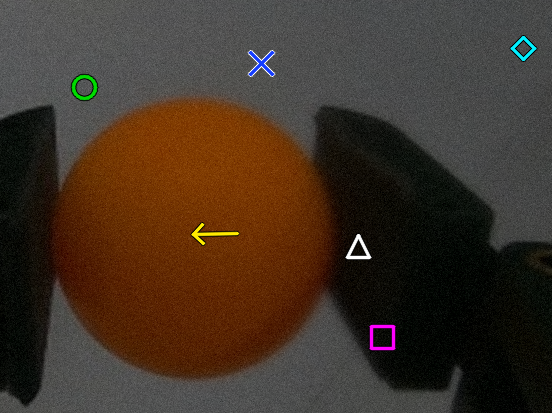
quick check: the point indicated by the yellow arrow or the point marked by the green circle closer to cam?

the point indicated by the yellow arrow

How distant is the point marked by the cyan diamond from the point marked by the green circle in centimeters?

27.9cm

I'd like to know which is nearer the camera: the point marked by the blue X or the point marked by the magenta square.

the point marked by the magenta square

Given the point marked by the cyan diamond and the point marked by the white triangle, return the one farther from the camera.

the point marked by the cyan diamond

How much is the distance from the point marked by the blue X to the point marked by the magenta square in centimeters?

30.8cm

